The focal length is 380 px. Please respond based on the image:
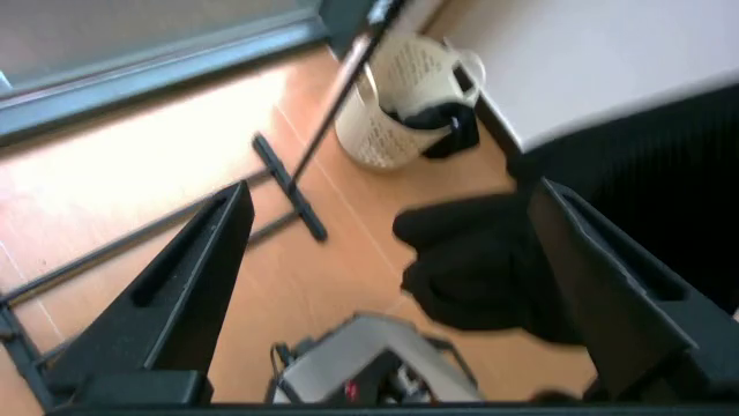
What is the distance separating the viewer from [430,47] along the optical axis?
1.21 meters

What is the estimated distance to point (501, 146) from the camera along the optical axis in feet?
5.20

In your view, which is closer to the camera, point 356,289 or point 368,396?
point 368,396

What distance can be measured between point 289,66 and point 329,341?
3.203 feet

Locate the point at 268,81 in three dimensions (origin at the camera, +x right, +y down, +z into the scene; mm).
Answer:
(-350, -428, 1294)

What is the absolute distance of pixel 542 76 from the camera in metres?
1.35

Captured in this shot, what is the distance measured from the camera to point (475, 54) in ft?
4.90

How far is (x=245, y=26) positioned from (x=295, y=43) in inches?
7.08

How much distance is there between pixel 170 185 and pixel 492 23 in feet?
4.06

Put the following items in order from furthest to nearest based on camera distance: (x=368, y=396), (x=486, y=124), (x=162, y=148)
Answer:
(x=486, y=124) > (x=162, y=148) > (x=368, y=396)

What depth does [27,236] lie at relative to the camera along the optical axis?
2.876 feet

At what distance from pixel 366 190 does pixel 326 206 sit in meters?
0.16

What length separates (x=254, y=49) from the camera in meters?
1.24

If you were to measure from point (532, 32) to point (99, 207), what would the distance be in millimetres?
1448

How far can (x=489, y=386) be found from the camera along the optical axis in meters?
1.22

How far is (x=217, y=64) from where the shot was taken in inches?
45.60

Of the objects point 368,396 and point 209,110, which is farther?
point 209,110

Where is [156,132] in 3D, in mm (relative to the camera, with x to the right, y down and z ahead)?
(-619, -212, 1080)

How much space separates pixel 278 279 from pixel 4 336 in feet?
1.93

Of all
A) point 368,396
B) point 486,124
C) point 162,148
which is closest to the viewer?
point 368,396

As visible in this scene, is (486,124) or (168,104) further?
(486,124)

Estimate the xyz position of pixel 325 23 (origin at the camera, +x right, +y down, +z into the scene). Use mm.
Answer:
(-170, -686, 1415)

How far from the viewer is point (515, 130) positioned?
152.1 cm
